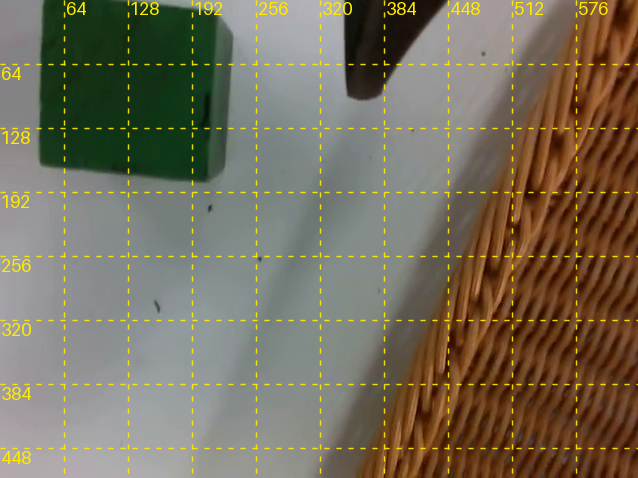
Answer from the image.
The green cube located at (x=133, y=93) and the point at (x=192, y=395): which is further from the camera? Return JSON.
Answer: {"result": "point at (x=192, y=395)"}
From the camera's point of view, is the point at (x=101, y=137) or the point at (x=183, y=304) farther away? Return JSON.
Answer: {"result": "point at (x=183, y=304)"}
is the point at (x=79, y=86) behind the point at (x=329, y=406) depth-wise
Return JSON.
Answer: {"result": false}
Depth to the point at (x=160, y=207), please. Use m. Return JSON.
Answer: {"result_m": 0.23}
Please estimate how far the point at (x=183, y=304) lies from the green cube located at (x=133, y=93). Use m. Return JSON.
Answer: {"result_m": 0.09}
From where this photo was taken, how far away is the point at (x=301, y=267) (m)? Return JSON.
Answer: {"result_m": 0.24}
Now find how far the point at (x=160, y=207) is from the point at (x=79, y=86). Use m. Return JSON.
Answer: {"result_m": 0.07}
